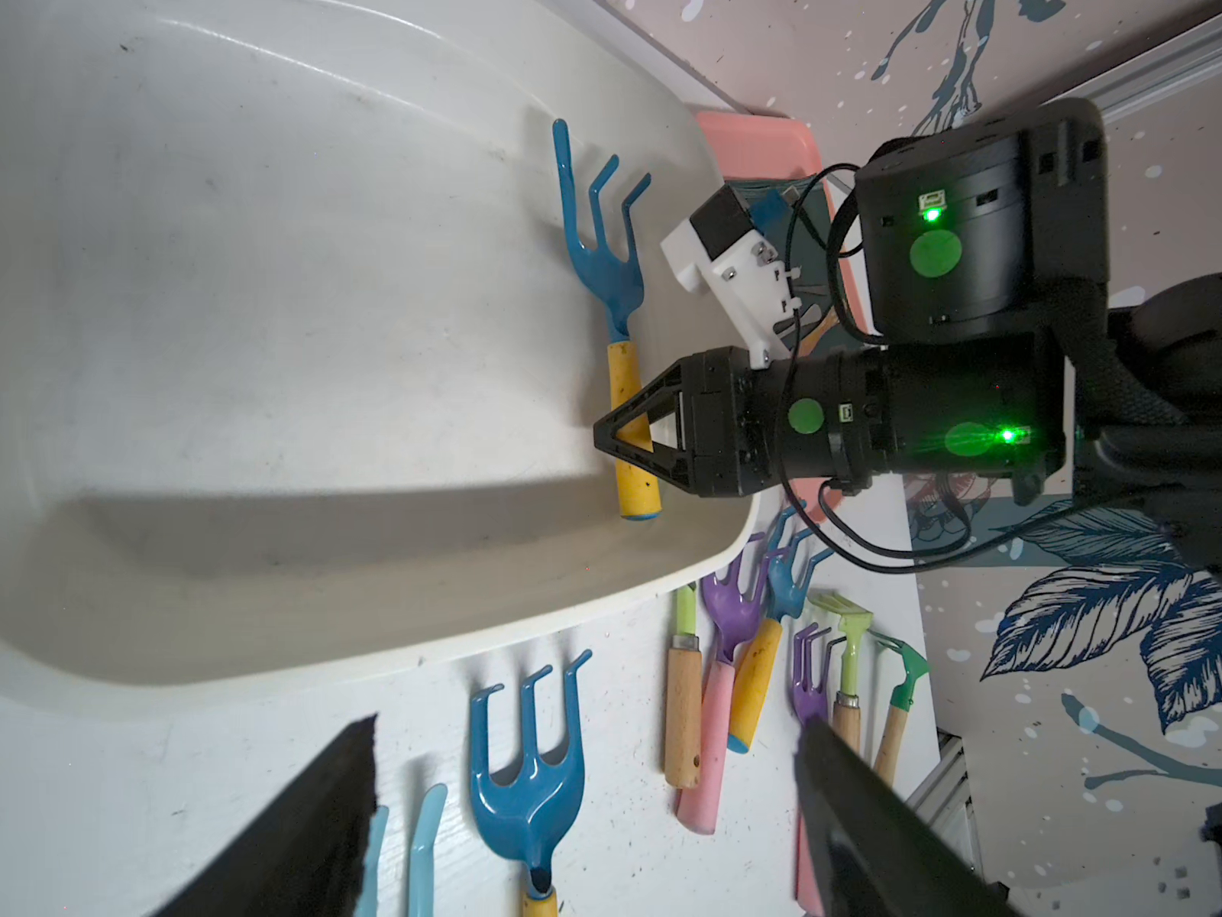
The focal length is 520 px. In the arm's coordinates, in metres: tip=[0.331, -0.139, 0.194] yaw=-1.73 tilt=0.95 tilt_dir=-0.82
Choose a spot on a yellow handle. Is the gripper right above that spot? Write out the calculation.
Yellow handle: pixel (756, 666)
Where the gripper would land: (390, 668)
Gap right in the picture ≈ 0.313 m
Gap up in the picture ≈ -0.039 m
Picture right, in the arm's axes = (cos(yaw), sin(yaw)) = (cos(-1.73), sin(-1.73)) = (-0.159, -0.987)
Picture up, in the arm's axes = (-sin(yaw), cos(yaw)) = (0.987, -0.159)
Move = gap right · picture right + gap up · picture up = 0.313 · (-0.159, -0.987) + (-0.039) · (0.987, -0.159) = (-0.088, -0.303) m
Goal = tip + move = (0.331, -0.139) + (-0.088, -0.303) = (0.243, -0.442) m
Length of the move = √((-0.088)² + (-0.303)²) = 0.316 m
Lined up (within 0.02 m)? 0.316 ≥ 0.02, so no
